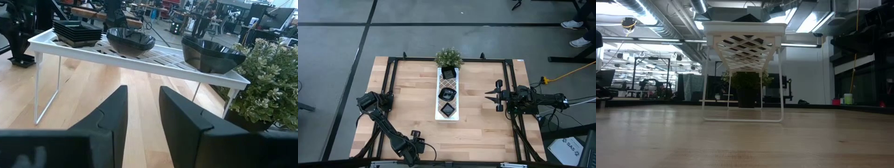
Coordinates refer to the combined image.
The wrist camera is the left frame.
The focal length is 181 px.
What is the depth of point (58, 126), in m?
0.318
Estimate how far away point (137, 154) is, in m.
0.300
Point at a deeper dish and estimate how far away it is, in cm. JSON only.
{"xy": [209, 54], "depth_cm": 28.5}
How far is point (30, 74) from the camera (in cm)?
45.6
